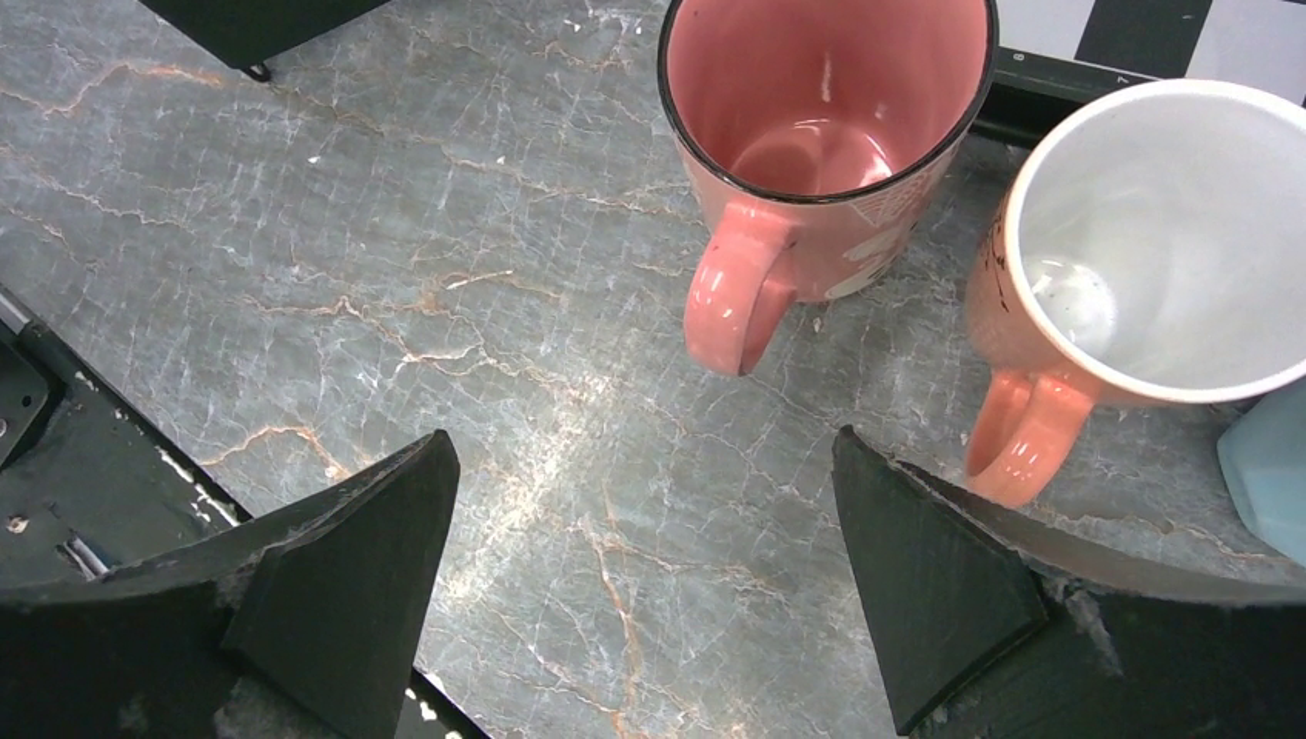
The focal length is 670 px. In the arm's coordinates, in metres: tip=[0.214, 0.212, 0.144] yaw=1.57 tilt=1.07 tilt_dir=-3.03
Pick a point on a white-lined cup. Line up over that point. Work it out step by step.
White-lined cup: pixel (1140, 262)
Where the gripper would land: (712, 464)
Gap right in the image ≈ 0.154 m
Gap up in the image ≈ 0.067 m
Image right, in the arm's axes = (cos(yaw), sin(yaw)) = (cos(1.57), sin(1.57)) = (0.001, 1.000)
Image up, in the arm's axes = (-sin(yaw), cos(yaw)) = (-1.000, 0.001)
Move = gap right · image right + gap up · image up = 0.154 · (0.001, 1.000) + 0.067 · (-1.000, 0.001) = (-0.067, 0.154) m
Target = tip + move = (0.214, 0.212) + (-0.067, 0.154) = (0.147, 0.366) m
Length of the move = √((-0.067)² + 0.154²) = 0.168 m
Lined up before moving (within 0.02 m)? 0.168 ≥ 0.02, so no
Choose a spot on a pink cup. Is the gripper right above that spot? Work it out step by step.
Pink cup: pixel (817, 139)
Where the gripper would land: (712, 464)
Gap right in the image ≈ 0.048 m
Gap up in the image ≈ 0.135 m
Image right, in the arm's axes = (cos(yaw), sin(yaw)) = (cos(1.57), sin(1.57)) = (0.001, 1.000)
Image up, in the arm's axes = (-sin(yaw), cos(yaw)) = (-1.000, 0.001)
Move = gap right · image right + gap up · image up = 0.048 · (0.001, 1.000) + 0.135 · (-1.000, 0.001) = (-0.135, 0.048) m
Target = tip + move = (0.214, 0.212) + (-0.135, 0.048) = (0.079, 0.260) m
Length of the move = √((-0.135)² + 0.048²) = 0.143 m
Lined up (within 0.02 m)? 0.143 ≥ 0.02, so no
